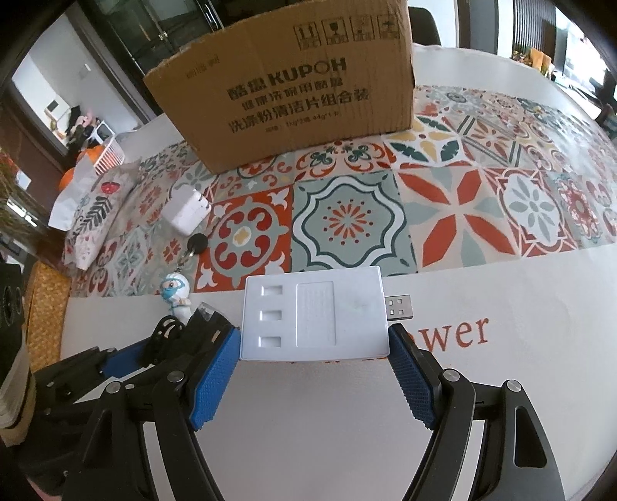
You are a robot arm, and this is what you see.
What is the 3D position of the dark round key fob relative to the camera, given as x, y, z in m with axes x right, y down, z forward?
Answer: (-0.109, -0.022, 0.209)
